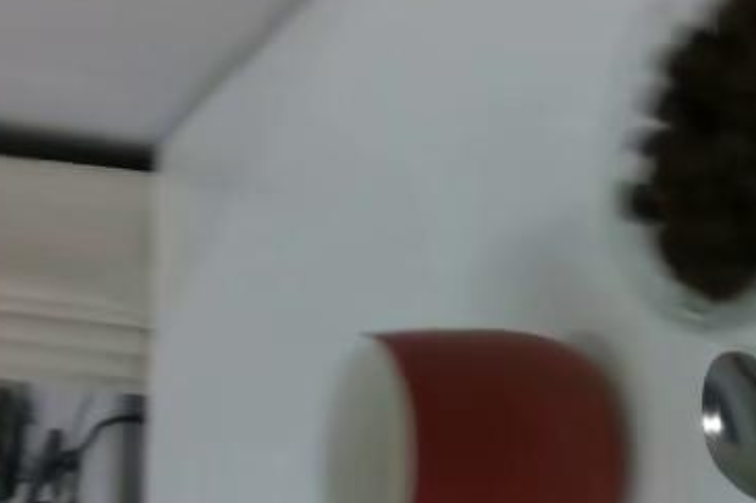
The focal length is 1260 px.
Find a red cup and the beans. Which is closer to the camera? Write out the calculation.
Red cup: pixel (487, 458), depth ~ 40.4 cm
Beans: pixel (734, 129), depth ~ 29.0 cm
Depths: 29.0 < 40.4
Closer to the camera: beans
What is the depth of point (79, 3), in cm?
80.2
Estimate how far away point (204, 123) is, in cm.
91.8
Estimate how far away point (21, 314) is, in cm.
101.0
